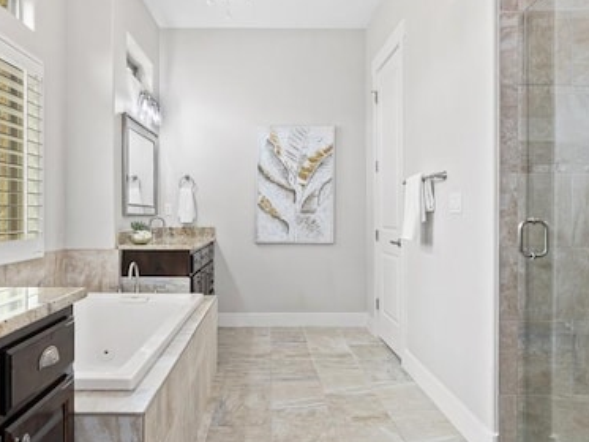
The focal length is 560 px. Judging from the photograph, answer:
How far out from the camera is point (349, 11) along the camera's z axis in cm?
480

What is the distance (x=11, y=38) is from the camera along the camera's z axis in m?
2.83

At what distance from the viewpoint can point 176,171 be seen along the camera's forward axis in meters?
5.16

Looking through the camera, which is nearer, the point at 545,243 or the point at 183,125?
the point at 545,243

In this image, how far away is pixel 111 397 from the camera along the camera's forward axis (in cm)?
176

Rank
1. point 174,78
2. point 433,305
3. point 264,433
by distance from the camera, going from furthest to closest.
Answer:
point 174,78
point 433,305
point 264,433

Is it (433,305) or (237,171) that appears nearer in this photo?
(433,305)

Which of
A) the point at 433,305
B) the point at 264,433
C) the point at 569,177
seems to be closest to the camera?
the point at 569,177

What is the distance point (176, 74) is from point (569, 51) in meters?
3.75

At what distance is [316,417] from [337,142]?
9.54 ft

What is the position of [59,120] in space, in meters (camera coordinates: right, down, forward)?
(-1.49, -0.63, 3.47)

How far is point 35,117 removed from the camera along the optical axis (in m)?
3.10

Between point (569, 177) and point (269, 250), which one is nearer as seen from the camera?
point (569, 177)

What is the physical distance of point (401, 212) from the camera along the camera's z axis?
4.05m

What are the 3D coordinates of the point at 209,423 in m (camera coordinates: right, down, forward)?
(-0.43, 1.02, 2.81)

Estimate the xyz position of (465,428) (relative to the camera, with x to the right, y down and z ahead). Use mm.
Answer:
(806, 984, 2706)

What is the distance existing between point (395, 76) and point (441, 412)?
2393mm

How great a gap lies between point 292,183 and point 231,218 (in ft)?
2.16

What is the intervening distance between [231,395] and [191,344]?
769 mm

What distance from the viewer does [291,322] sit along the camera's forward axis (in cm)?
523

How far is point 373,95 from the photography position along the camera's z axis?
489cm

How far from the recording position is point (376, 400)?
3.24 meters

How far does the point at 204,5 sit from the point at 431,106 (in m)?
2.34
